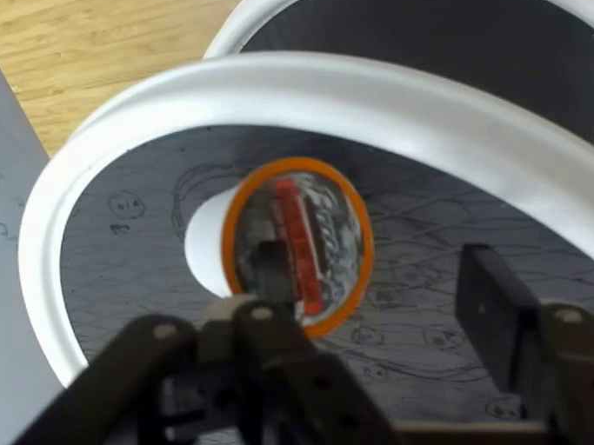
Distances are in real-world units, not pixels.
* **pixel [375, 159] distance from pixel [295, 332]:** 8 centimeters
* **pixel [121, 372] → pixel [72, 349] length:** 24 centimeters
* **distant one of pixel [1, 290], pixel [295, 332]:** pixel [1, 290]
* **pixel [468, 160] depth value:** 17 centimeters
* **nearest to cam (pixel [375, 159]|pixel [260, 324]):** pixel [260, 324]
